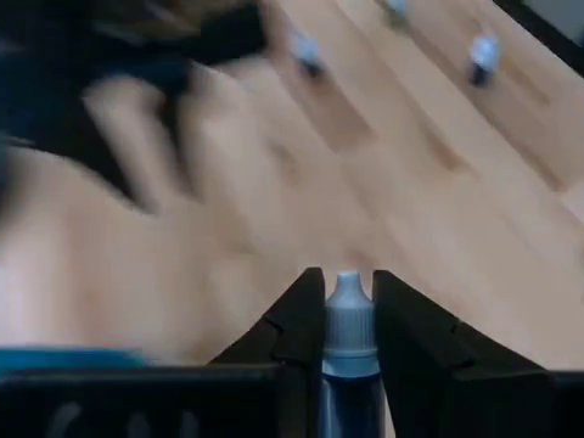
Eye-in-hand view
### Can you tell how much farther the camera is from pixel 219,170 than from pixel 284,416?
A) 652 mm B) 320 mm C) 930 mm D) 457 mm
B

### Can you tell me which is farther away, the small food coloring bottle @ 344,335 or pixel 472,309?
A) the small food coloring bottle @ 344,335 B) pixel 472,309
B

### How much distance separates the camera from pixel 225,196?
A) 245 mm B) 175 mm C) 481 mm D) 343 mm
D

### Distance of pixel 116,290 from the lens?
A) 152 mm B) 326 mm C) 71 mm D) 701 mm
B

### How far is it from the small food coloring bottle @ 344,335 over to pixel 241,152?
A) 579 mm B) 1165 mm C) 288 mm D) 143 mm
C

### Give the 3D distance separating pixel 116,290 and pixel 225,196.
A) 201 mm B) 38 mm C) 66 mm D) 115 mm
D

